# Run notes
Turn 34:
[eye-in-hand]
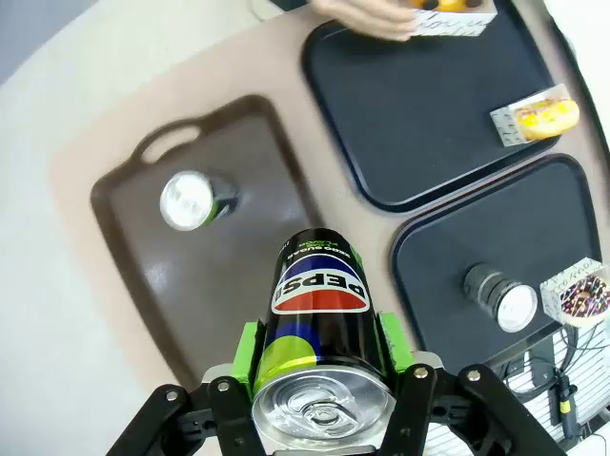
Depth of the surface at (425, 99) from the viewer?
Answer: 398 millimeters
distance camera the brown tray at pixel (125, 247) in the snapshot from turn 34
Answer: 444 millimeters
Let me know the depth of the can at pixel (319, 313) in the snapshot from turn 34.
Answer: 125 millimeters
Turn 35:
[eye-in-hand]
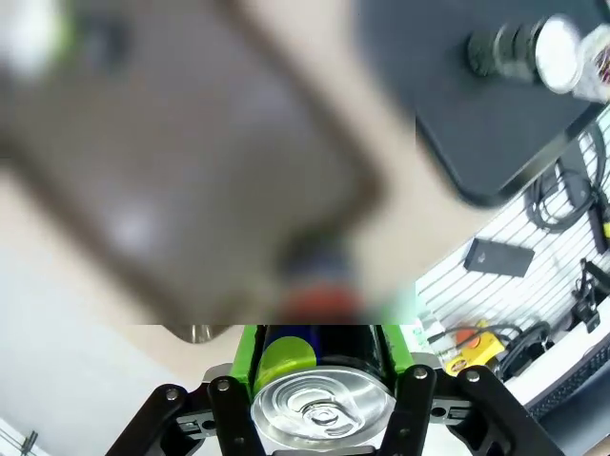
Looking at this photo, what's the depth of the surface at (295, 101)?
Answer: 292 millimeters
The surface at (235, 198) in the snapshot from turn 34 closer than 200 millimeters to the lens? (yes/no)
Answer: no
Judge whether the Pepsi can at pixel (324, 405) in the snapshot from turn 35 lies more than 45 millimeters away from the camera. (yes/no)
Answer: yes
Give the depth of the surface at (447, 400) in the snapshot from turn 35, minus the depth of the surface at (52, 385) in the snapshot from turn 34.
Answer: -436 millimeters
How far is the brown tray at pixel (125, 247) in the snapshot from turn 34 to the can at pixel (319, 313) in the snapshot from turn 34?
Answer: 411 millimeters
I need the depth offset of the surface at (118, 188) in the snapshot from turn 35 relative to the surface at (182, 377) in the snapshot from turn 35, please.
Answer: -132 millimeters
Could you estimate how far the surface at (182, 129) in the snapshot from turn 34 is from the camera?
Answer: 418 millimeters
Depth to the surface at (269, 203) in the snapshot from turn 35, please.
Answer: 334 millimeters
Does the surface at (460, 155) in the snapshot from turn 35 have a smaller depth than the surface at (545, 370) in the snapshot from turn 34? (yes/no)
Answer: yes
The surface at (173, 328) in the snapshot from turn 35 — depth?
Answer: 371 millimeters
